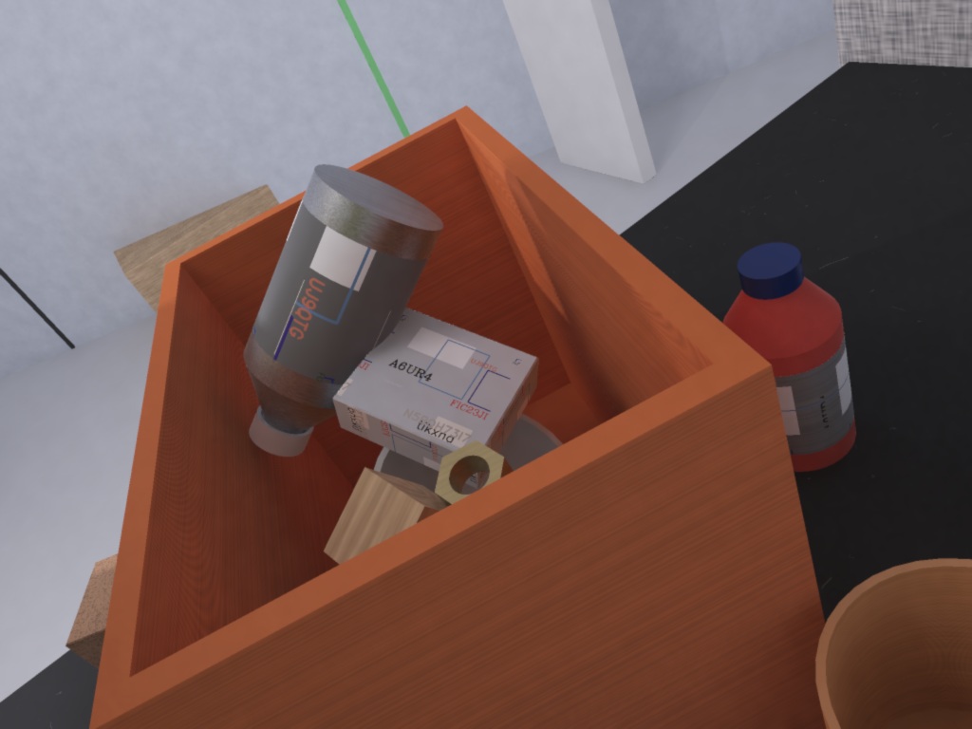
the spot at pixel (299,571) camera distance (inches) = 14.0
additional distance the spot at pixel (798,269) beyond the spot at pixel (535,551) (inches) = 6.2
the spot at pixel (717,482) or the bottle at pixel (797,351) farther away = bottle at pixel (797,351)
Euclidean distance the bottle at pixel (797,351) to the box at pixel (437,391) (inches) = 7.2
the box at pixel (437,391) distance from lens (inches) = 13.1
